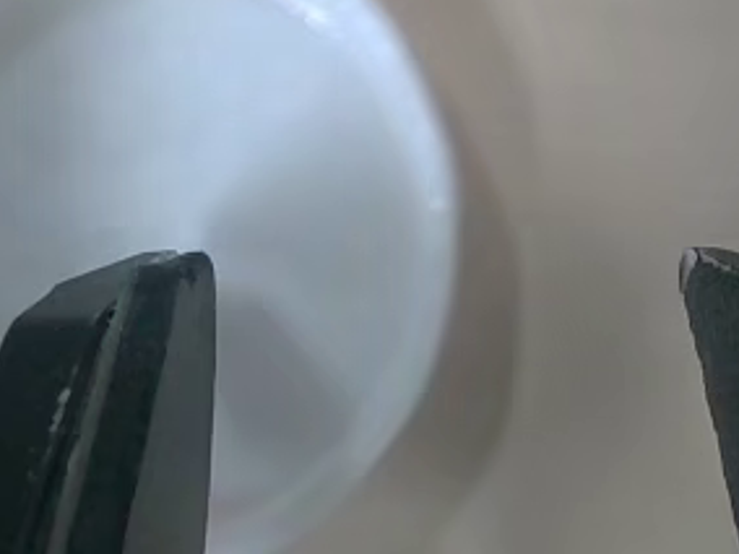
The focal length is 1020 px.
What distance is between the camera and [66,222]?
0.103m

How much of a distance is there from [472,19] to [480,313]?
3.1cm

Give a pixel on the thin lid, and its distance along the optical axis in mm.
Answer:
(11,118), 103 mm

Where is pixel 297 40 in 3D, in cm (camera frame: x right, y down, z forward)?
(-0.7, -2.4, 10.3)

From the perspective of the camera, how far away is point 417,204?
0.102 metres

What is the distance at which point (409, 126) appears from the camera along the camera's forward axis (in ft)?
0.336

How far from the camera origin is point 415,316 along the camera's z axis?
101mm

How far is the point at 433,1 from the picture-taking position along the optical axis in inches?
4.13

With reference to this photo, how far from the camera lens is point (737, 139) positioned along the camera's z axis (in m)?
0.103

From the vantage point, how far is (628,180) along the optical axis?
0.337 ft

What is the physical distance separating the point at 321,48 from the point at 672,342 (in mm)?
45

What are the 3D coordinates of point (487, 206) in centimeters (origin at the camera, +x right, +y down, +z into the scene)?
(1.2, -0.7, 10.2)

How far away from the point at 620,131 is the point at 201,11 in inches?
1.77

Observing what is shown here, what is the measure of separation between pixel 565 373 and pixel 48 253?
2.09 inches

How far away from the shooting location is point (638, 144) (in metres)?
0.103
